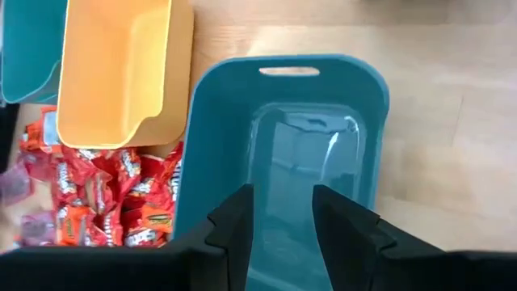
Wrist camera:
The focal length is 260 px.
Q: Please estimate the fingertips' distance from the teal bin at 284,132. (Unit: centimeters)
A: It measures 14.9 centimetres.
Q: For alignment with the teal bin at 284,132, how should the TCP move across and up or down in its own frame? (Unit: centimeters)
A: The gripper should go 1.3 centimetres to the right and 2.0 centimetres down.
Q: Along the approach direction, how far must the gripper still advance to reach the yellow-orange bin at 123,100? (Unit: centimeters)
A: Approximately 26.6 centimetres.
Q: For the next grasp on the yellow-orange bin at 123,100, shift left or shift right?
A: My answer: left.
